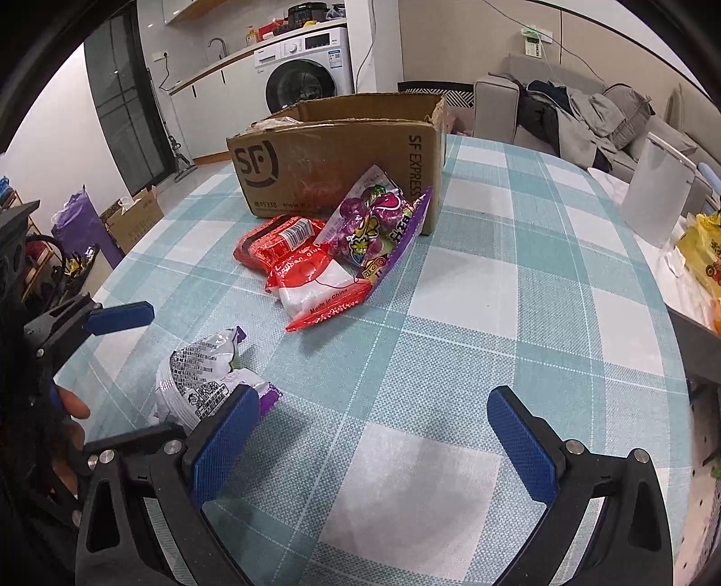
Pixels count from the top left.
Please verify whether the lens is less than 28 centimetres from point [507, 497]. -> yes
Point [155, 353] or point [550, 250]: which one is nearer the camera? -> point [155, 353]
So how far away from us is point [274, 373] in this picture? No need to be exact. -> 19 centimetres
